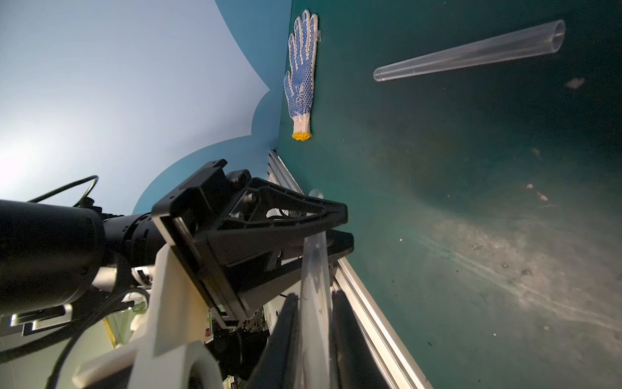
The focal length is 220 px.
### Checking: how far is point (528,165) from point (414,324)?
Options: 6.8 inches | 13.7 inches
6.8 inches

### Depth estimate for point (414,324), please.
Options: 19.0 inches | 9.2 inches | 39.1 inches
9.2 inches

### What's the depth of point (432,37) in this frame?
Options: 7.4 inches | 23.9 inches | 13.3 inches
7.4 inches

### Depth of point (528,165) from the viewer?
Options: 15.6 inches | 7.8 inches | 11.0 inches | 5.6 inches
5.6 inches

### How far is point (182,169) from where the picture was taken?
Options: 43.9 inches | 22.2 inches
22.2 inches

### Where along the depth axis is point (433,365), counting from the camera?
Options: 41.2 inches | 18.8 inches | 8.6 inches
8.6 inches

